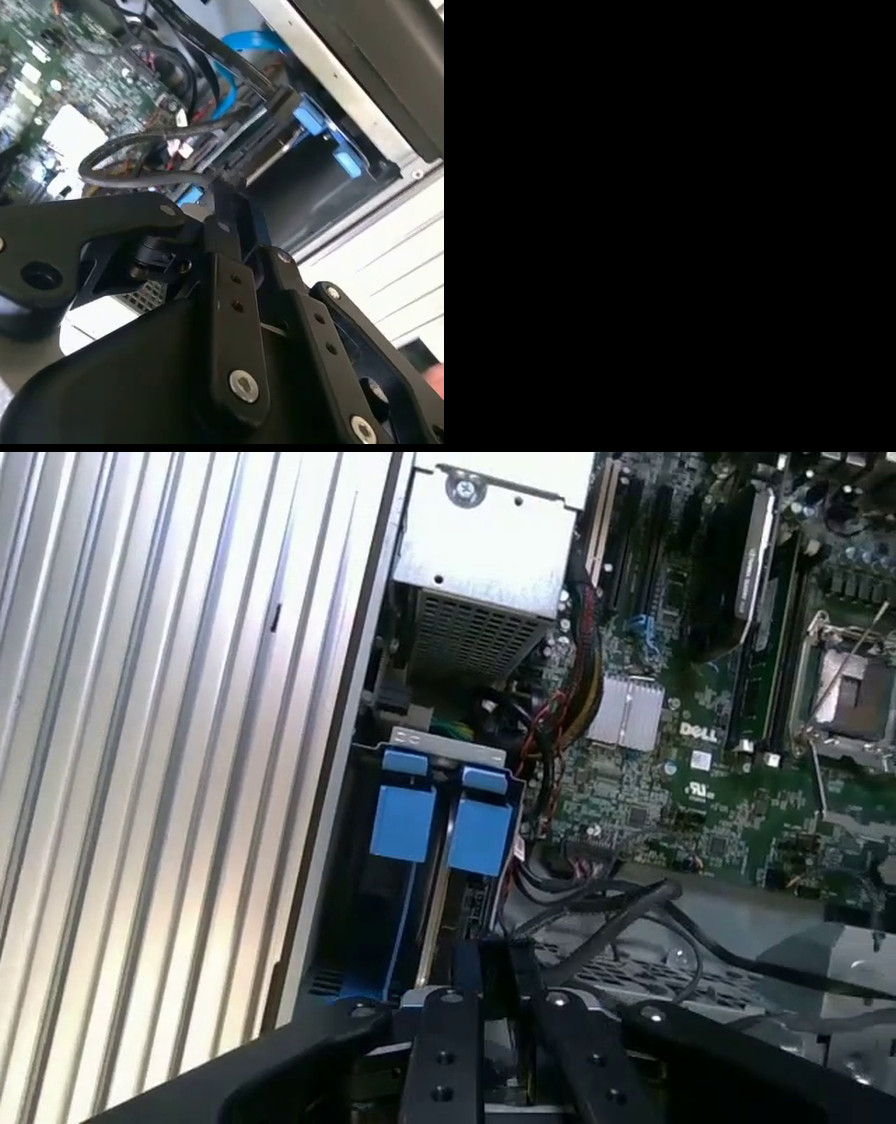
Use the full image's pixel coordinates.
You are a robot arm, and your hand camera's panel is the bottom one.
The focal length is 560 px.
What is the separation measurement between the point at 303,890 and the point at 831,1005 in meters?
0.273

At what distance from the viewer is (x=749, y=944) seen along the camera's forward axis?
376 mm

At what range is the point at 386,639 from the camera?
0.229 m

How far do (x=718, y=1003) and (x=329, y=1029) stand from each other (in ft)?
0.826

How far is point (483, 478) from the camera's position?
20.3 centimetres

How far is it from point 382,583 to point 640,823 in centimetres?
23.9

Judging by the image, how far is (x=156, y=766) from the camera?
1.110 ft

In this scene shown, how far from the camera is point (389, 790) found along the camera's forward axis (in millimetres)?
205

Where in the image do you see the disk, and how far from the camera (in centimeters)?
[419,828], 20.6 centimeters

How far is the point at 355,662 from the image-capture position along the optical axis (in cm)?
19.3

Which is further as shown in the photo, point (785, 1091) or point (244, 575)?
point (244, 575)

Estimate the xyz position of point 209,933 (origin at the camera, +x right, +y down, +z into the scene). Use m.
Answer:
(-0.146, 0.084, 0.339)

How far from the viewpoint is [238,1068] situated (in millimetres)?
85

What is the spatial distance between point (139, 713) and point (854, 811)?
1.555 ft

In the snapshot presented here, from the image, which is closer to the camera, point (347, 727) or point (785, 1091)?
point (785, 1091)

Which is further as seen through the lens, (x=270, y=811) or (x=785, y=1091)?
(x=270, y=811)

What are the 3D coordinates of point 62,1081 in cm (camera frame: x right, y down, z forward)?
(-22.7, 16.9, 32.3)

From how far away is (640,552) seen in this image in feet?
1.182
